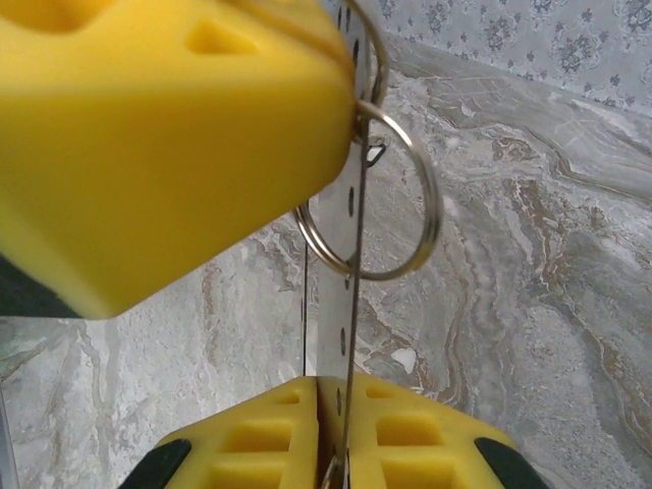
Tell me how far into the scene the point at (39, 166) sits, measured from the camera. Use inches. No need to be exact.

1 inch

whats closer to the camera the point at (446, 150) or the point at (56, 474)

the point at (56, 474)

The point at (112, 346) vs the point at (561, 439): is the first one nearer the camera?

no

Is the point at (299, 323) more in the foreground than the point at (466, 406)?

no

